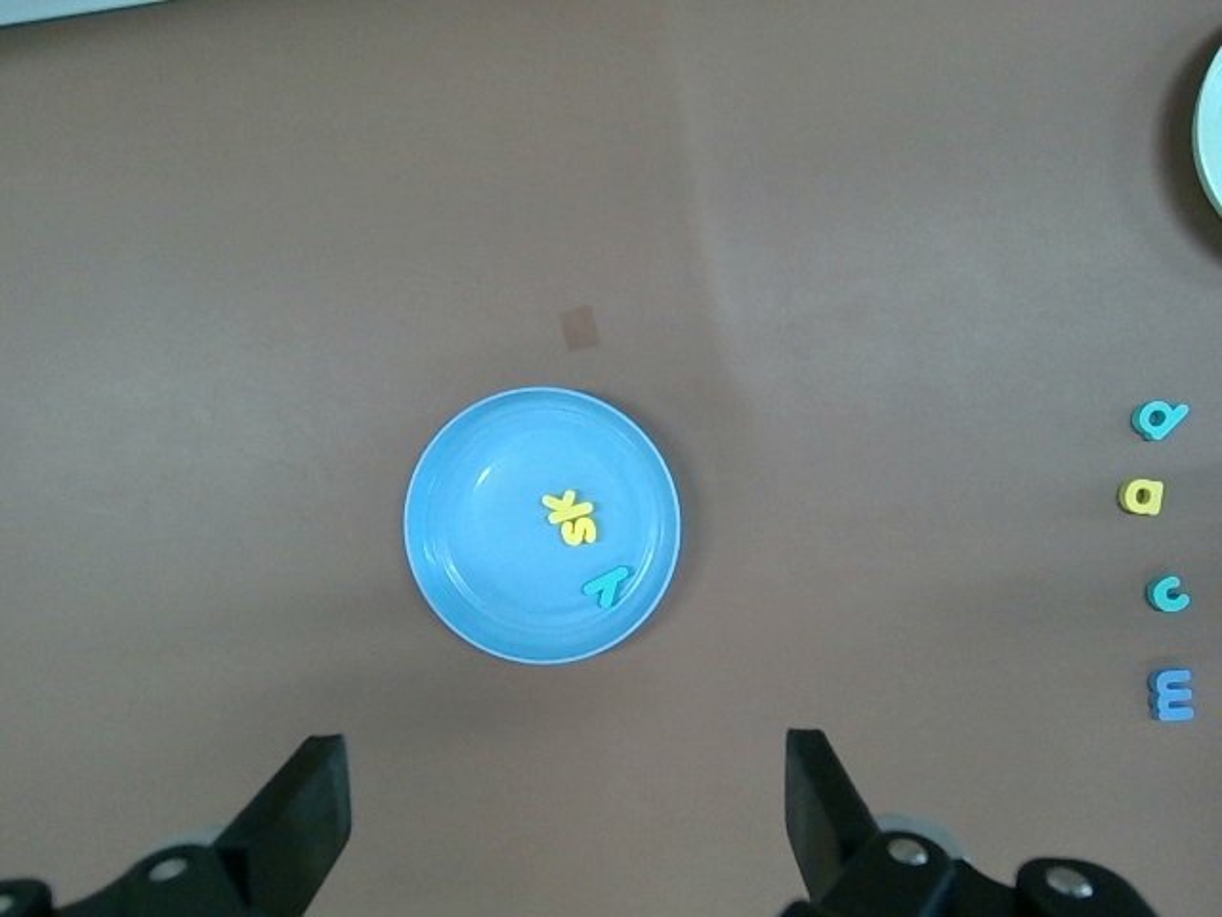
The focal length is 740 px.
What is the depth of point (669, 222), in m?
0.535
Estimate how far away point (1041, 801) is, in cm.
53.4
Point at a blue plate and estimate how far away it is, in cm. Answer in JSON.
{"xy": [480, 556], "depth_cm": 55.0}
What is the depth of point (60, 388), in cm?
57.3
